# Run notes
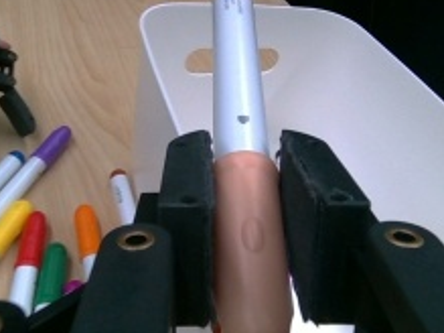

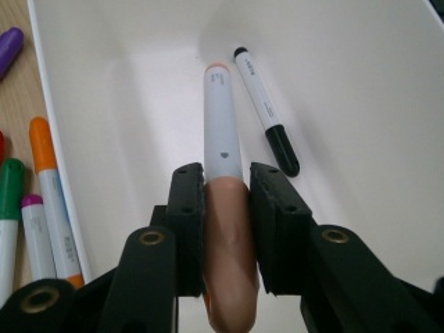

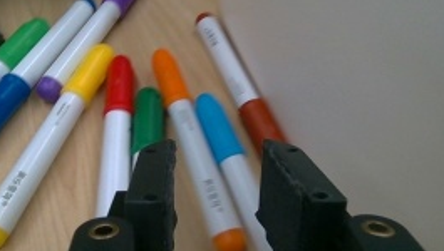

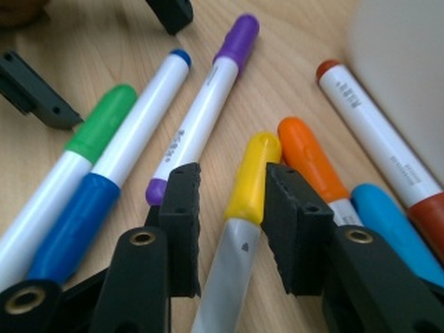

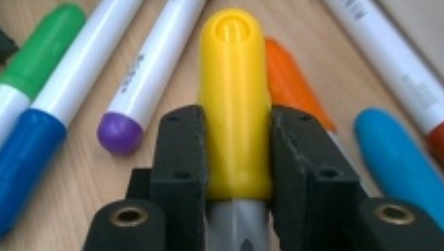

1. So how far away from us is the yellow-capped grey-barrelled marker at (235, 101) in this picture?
Approximately 10.6 centimeters.
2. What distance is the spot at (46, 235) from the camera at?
Approximately 13.8 centimeters.
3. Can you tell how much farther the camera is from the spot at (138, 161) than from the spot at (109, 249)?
Approximately 9.3 centimeters.
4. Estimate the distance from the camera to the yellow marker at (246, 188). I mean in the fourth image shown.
Approximately 10.0 centimeters.
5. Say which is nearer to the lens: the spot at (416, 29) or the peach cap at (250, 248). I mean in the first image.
The peach cap at (250, 248).
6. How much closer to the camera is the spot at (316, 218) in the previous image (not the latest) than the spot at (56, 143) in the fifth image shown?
7.3 centimeters.
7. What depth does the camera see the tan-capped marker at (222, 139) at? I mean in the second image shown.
Approximately 12.8 centimeters.
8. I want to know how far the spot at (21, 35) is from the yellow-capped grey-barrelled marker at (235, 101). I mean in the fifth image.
Approximately 12.3 centimeters.
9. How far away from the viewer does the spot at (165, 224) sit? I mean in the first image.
Approximately 7.4 centimeters.
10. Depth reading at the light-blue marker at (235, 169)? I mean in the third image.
Approximately 18.6 centimeters.
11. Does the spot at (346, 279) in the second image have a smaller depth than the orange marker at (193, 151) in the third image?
Yes.
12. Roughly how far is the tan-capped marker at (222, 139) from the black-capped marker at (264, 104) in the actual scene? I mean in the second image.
Approximately 15.9 centimeters.
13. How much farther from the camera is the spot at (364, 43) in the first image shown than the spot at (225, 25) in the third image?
7.7 centimeters.
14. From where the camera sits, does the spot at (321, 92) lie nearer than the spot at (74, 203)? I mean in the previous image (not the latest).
No.
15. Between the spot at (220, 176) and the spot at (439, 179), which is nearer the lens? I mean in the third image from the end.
The spot at (439, 179).
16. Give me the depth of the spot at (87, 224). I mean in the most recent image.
Approximately 14.1 centimeters.
